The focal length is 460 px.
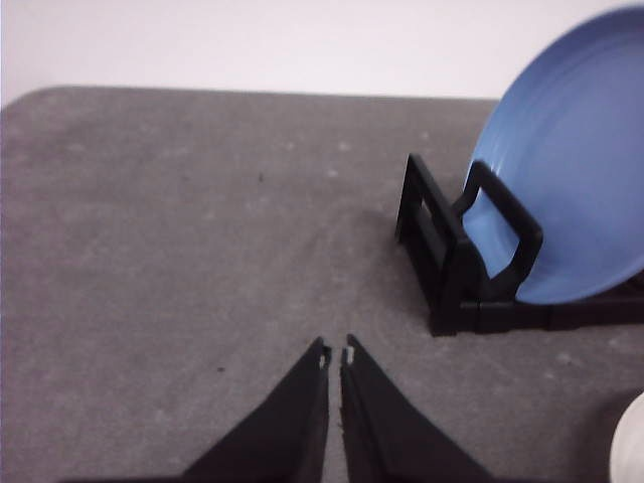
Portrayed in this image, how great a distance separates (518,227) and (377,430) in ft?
0.804

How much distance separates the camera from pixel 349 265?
36.6cm

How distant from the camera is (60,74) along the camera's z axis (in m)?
0.681

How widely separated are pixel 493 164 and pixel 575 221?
9.4 cm

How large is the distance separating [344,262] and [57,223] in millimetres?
247

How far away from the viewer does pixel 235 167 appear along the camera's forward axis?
494 mm

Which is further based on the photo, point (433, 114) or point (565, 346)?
point (433, 114)

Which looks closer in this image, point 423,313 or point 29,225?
point 423,313

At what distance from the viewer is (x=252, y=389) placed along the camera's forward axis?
26.5 centimetres

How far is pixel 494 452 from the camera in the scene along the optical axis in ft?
0.792

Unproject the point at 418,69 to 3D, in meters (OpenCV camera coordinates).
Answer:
(0.127, -0.261, 0.701)

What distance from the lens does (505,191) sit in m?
0.314

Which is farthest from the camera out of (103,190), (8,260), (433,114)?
(433,114)

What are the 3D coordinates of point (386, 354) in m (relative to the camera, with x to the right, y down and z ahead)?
(0.033, 0.073, 0.292)

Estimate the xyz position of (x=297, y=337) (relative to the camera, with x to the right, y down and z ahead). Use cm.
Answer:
(-2.5, 6.4, 30.0)

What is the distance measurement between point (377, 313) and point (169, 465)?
0.520 ft

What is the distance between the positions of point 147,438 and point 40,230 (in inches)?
9.25

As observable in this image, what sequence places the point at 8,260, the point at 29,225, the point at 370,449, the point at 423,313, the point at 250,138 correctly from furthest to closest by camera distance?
the point at 250,138, the point at 29,225, the point at 8,260, the point at 423,313, the point at 370,449

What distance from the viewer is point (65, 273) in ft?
1.119

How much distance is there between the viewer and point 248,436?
0.078 metres

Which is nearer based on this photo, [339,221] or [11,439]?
[11,439]

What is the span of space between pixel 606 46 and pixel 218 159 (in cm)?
37.3

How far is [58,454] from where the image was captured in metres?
0.229
